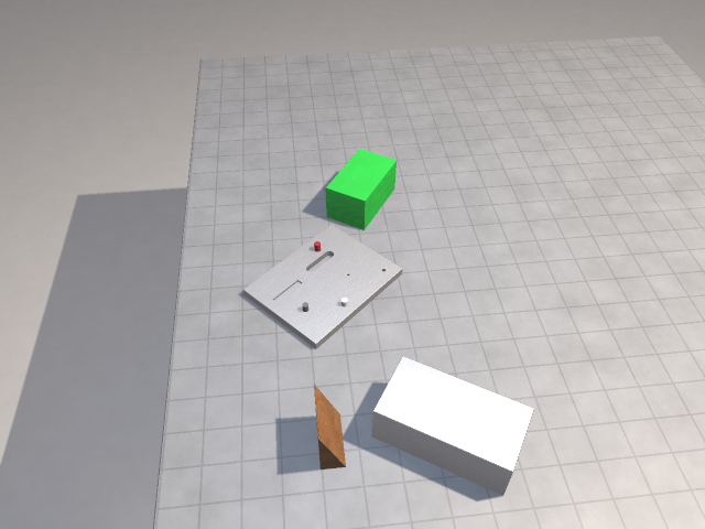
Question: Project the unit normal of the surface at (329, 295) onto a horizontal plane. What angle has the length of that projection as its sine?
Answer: 0 degrees

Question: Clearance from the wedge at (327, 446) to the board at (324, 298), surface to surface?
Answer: 10.9 centimeters

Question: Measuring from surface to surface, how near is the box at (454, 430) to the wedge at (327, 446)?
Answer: 3.7 centimeters

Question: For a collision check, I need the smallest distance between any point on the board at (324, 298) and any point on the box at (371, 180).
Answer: 2.5 centimeters

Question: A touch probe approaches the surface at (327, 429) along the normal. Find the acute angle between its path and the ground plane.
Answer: 22 degrees

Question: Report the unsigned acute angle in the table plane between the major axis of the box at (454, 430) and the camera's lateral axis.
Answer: 26 degrees

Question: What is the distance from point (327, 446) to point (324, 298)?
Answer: 27.0 centimeters

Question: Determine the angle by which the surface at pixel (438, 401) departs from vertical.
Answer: 90 degrees

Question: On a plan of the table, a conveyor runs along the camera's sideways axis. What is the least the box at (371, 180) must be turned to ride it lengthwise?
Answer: 63 degrees

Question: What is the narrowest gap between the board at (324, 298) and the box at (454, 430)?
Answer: 12.6 centimeters

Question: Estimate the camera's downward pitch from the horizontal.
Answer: 46 degrees

